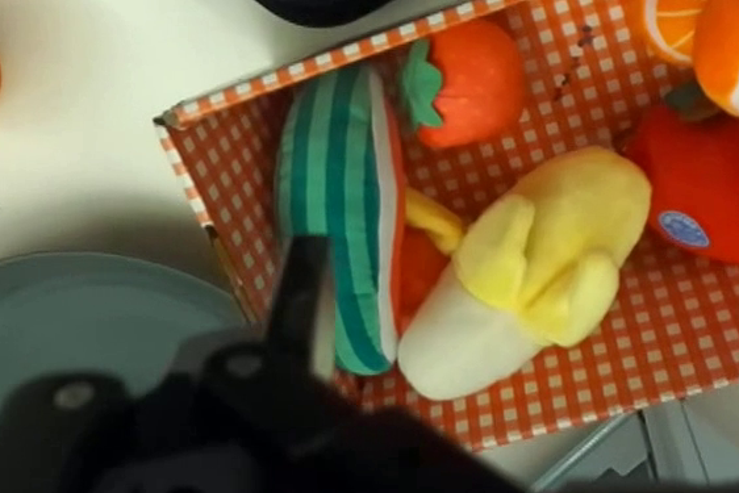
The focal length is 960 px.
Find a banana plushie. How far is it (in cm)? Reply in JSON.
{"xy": [538, 262], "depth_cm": 37.3}
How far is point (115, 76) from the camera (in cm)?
45.7
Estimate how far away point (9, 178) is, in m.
0.481
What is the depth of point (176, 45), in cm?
44.9
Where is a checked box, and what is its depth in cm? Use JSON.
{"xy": [702, 325], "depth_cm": 40.2}
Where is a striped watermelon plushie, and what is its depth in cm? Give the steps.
Position in the image: (334, 182)
Edges: (276, 220), (397, 220)
Span in pixels = 397 - 276 = 121 px
Real span ≈ 4.8 cm
Distance = focal length · real span / span in pixels = 960 · 4.8 / 121 = 38.1 cm
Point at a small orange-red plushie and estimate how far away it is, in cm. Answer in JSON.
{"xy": [481, 78], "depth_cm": 39.0}
